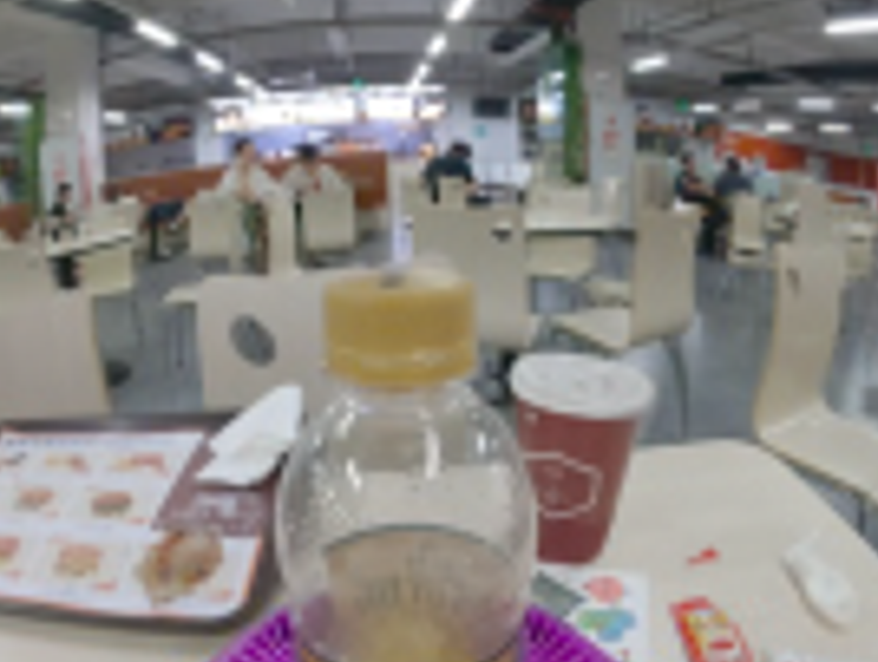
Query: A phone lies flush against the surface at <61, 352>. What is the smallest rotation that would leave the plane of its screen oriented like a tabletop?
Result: 74 deg
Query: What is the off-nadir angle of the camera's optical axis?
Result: 71 deg
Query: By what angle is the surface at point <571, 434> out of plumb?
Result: 0 deg
